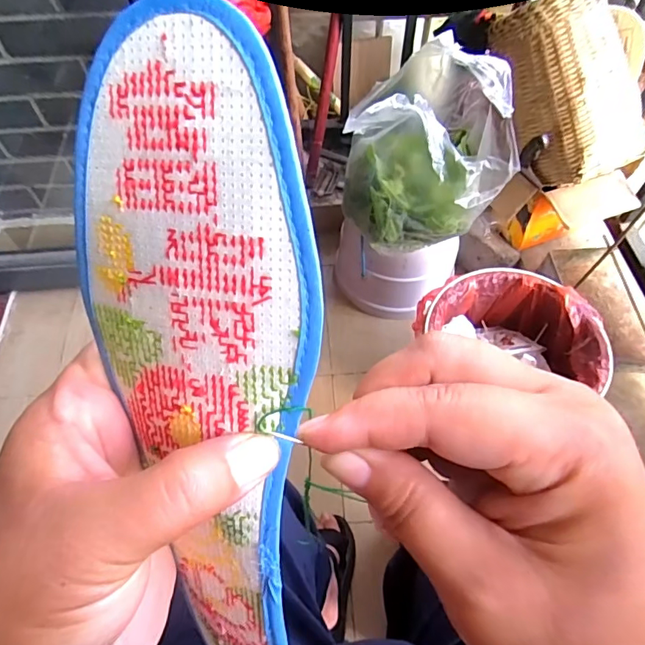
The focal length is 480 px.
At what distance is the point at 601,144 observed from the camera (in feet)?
2.79

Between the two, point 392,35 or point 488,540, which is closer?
point 488,540

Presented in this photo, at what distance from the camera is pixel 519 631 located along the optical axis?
0.12 metres

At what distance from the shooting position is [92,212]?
13.8 cm

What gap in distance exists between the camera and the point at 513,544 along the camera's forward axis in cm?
12.6

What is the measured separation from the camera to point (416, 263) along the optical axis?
999mm

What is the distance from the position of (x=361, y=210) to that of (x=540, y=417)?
2.618ft

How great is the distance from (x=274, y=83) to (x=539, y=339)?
887mm

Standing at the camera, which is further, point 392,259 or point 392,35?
point 392,35

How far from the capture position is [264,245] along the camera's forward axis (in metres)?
0.12

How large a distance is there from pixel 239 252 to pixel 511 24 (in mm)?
938

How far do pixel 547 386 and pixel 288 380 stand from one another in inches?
2.98

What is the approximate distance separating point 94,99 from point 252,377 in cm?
8.5

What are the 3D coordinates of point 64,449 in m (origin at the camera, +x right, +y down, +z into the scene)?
(-0.078, 0.038, 0.144)

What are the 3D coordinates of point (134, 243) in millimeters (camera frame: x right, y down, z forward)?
(-53, -22, 135)

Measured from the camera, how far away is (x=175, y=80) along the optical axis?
11.7 cm

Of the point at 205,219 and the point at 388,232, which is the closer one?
the point at 205,219

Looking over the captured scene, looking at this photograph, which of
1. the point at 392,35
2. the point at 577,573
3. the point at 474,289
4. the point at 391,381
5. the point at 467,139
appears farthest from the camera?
the point at 392,35

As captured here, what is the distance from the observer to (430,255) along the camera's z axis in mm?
1116

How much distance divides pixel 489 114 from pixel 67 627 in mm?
840

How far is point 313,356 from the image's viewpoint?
0.13 meters

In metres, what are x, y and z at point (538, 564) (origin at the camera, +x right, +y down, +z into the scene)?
(0.055, 0.061, 0.121)

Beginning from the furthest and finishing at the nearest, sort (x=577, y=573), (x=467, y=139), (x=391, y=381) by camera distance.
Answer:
(x=467, y=139)
(x=391, y=381)
(x=577, y=573)
